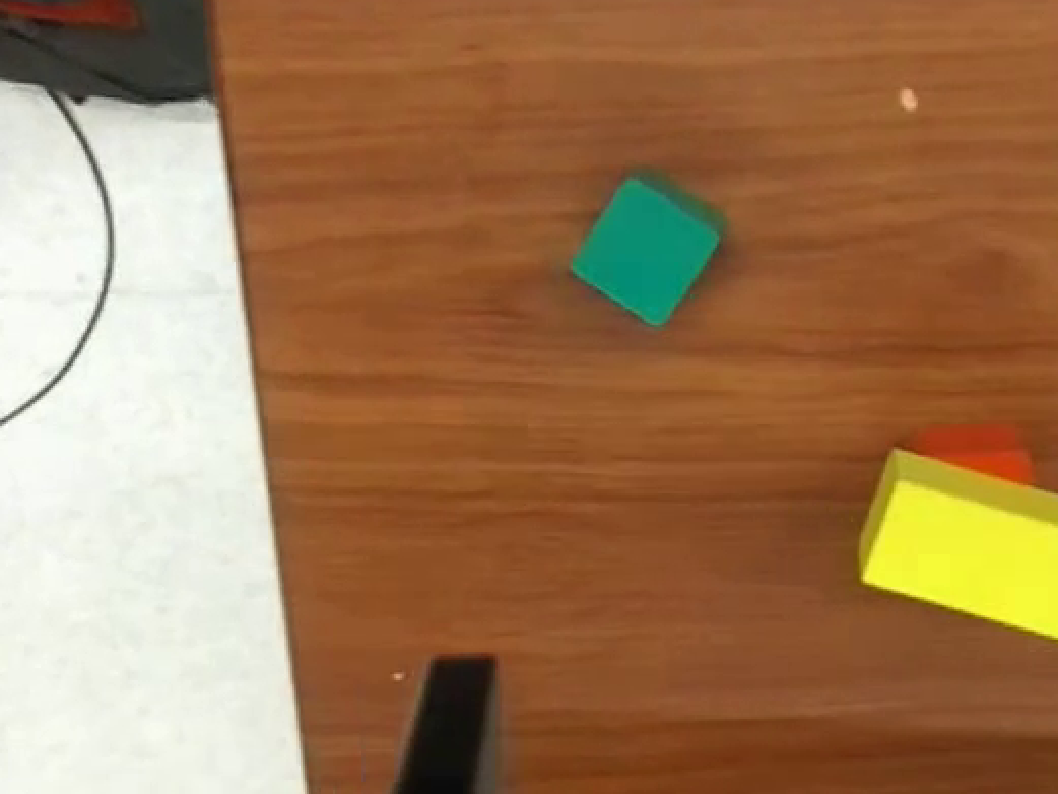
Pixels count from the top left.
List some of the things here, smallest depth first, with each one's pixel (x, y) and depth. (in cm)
green cube: [652, 240]; 39.4 cm
orange block: [987, 449]; 42.8 cm

